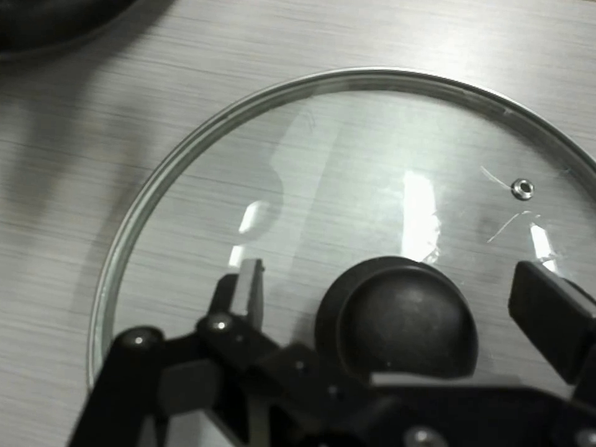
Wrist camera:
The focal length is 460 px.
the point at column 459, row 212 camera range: 21.7 cm
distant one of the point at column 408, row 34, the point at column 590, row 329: the point at column 408, row 34
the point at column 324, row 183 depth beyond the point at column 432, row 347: 7.4 cm
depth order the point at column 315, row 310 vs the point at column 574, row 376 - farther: the point at column 315, row 310
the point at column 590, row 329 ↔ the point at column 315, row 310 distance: 11.3 cm
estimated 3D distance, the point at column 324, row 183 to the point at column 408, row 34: 9.5 cm
